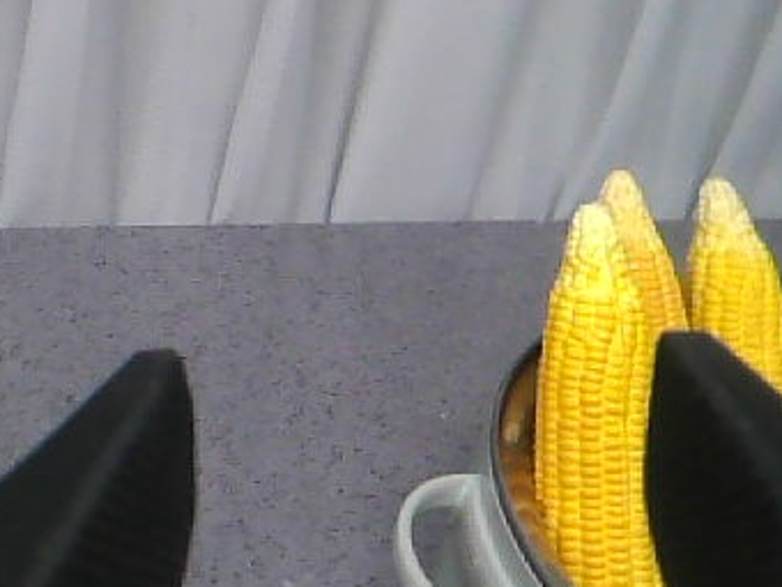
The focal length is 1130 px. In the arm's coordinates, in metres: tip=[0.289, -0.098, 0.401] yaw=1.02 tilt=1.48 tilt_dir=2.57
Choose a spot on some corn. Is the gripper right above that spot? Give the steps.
Corn: at (732, 293)
Where the gripper would land: below the picture
Error right in the picture ≈ 0.180 m
Error up in the picture ≈ 0.304 m
Picture right, in the arm's axes = (cos(yaw), sin(yaw)) = (cos(1.02), sin(1.02)) = (0.523, 0.852)
Picture up, in the arm's axes = (-sin(yaw), cos(yaw)) = (-0.852, 0.523)
Move = error right × picture right + error up × picture up = 0.180 × (0.523, 0.852) + 0.304 × (-0.852, 0.523) = (-0.165, 0.312) m
Goal = tip + move = (0.289, -0.098) + (-0.165, 0.312) = (0.124, 0.214) m
Length of the move = √((-0.165)² + 0.312²) = 0.353 m
Lined up (within 0.02 m)? 0.353 ≥ 0.02, so no
